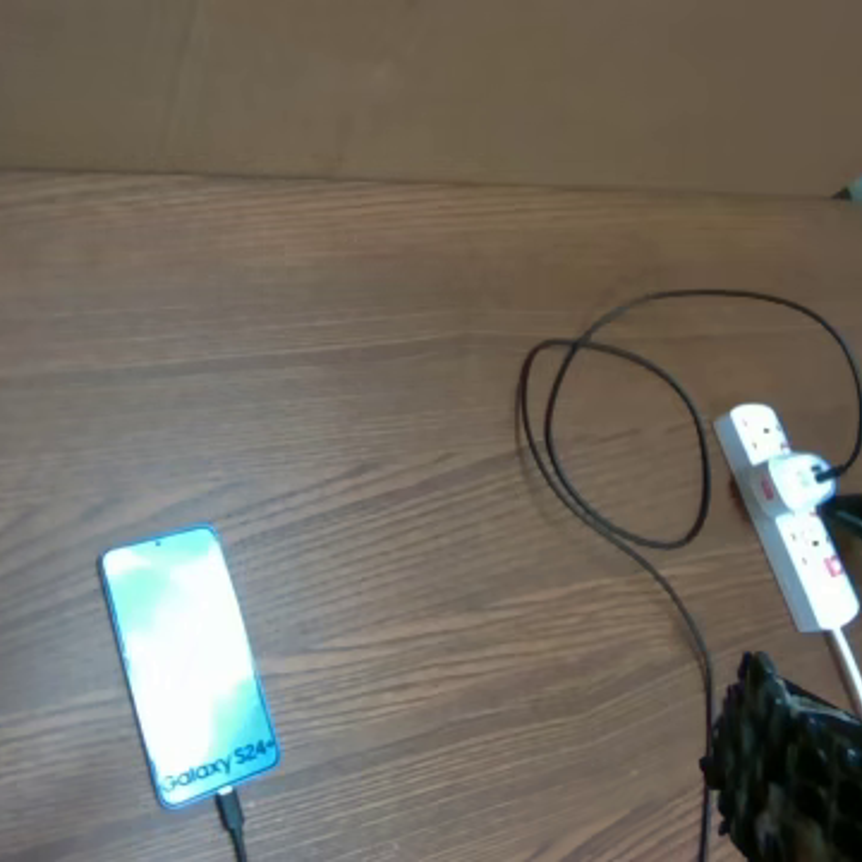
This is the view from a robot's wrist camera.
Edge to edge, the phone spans 3.0 in.
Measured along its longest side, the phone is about 6.1 in.
